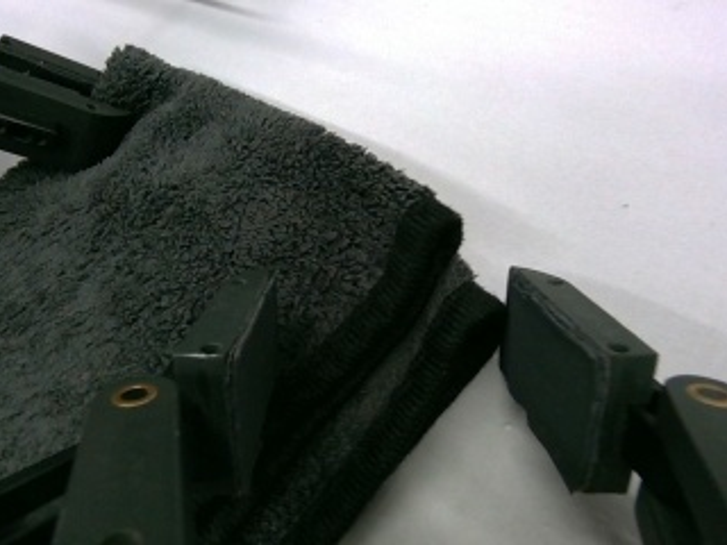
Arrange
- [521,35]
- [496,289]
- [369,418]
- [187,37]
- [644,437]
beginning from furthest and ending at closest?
[187,37]
[521,35]
[496,289]
[369,418]
[644,437]

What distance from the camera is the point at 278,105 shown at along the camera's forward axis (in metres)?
0.167

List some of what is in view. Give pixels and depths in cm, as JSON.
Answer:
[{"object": "towel", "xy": [153, 228], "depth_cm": 11.2}]

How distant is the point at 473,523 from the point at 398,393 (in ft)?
0.108

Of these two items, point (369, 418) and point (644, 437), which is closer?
point (644, 437)

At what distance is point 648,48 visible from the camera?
140 mm

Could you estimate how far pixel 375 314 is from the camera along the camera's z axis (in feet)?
0.291

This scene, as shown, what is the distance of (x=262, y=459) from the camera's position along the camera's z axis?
8.5 cm

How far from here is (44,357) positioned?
0.099 meters

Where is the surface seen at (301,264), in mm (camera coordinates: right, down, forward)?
(-12, -2, 96)

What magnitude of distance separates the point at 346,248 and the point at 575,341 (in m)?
0.044

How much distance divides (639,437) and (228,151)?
0.338ft

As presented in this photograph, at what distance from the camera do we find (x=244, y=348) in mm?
71

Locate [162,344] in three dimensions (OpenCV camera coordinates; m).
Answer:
(-0.039, 0.014, 0.094)

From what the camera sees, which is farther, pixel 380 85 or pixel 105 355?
pixel 380 85

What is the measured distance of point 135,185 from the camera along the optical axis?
0.125 meters

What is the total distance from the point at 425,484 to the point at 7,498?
73 mm

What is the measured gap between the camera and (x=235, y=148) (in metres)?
0.121
